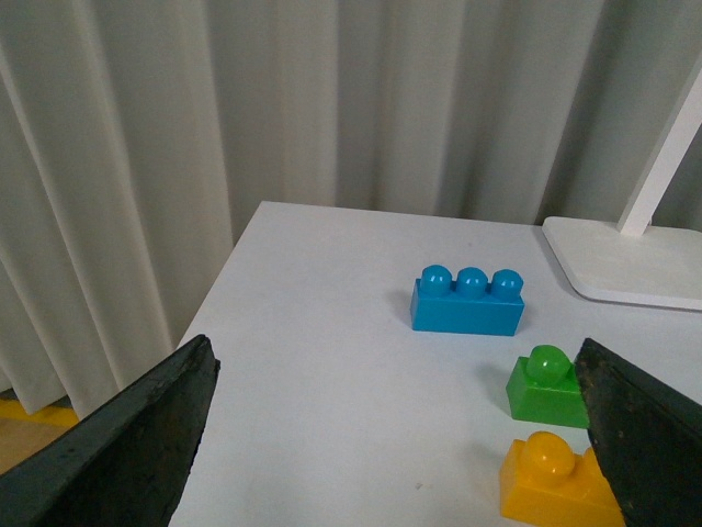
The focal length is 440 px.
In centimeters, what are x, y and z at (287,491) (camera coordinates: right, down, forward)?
(-3.9, 13.7, 27.1)

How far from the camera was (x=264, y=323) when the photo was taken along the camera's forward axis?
1.334ft

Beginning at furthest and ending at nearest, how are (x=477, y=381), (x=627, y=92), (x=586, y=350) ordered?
1. (x=627, y=92)
2. (x=477, y=381)
3. (x=586, y=350)

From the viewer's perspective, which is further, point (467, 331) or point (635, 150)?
point (635, 150)

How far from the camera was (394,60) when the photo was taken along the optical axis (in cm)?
59.3

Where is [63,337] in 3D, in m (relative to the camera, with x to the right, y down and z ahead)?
(-0.683, 0.160, 1.032)

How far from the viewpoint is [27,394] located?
120.0 centimetres

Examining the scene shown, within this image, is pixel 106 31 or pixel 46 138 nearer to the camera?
pixel 106 31

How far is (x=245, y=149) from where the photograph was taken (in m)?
0.695

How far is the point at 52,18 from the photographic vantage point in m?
0.631

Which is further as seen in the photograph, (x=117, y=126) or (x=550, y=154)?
(x=117, y=126)

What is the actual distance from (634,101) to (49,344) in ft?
4.050

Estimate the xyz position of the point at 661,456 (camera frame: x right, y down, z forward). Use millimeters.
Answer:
(54, 32, 75)

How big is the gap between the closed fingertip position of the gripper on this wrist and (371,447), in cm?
22.4

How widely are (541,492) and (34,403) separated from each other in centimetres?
142.2

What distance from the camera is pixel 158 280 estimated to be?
856 mm

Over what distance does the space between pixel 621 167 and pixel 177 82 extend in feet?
2.150

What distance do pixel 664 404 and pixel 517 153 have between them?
611 mm

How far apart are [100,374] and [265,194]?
0.772 meters

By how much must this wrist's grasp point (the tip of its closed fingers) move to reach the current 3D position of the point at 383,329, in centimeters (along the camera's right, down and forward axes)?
(2.0, 3.7, 30.3)

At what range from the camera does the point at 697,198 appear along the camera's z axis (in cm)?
63.2

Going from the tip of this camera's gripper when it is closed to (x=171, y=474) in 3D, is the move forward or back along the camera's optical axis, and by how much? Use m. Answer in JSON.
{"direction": "back", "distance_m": 0.021}

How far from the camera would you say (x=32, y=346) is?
1101 mm

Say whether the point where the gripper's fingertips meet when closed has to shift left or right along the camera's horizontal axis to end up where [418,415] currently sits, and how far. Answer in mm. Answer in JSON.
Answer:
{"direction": "right", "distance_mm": 41}

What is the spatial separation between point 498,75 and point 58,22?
0.638 m

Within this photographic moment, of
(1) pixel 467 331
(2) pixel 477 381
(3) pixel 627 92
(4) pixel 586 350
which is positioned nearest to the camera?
(4) pixel 586 350

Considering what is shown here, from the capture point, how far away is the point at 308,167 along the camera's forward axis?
67.8 centimetres
